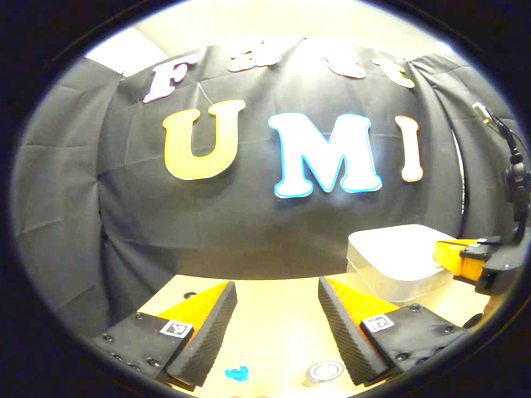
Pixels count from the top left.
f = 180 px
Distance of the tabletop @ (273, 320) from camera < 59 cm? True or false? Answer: true
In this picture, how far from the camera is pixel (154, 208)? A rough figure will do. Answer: 60 cm
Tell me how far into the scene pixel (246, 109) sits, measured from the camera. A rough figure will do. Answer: 58 cm
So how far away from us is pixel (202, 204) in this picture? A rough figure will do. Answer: 59 cm
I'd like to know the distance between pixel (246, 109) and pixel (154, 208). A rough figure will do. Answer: 55 cm
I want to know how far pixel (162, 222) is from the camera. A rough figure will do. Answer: 60 cm
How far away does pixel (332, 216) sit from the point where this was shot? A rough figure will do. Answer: 56 cm
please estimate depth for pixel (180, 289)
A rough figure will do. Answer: 53 cm
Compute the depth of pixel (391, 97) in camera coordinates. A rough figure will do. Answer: 53 cm
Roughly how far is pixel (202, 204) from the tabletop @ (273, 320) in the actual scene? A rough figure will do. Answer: 48 cm
